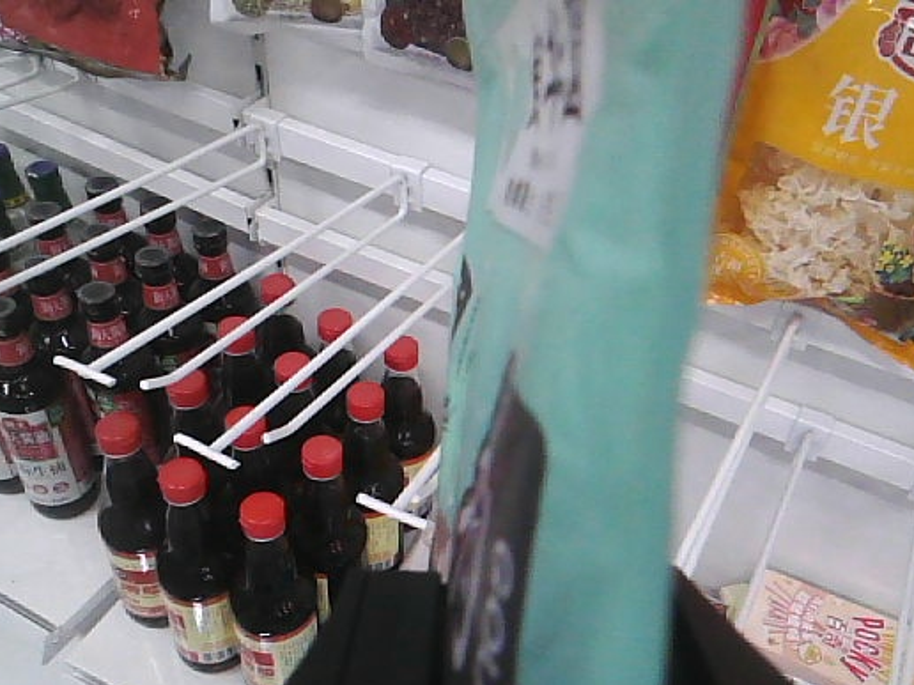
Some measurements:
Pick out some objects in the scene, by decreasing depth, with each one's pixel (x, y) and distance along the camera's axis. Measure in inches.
- black-capped sauce bottle: [162, 232], 33.2 in
- black-capped sauce bottle: [216, 266], 32.8 in
- black-capped sauce bottle: [282, 333], 32.0 in
- black-capped sauce bottle: [107, 326], 30.1 in
- black-capped sauce bottle: [371, 466], 28.9 in
- black-capped sauce bottle: [328, 531], 27.3 in
- red-capped sauce bottle: [131, 514], 27.2 in
- black-capped sauce bottle: [193, 576], 26.5 in

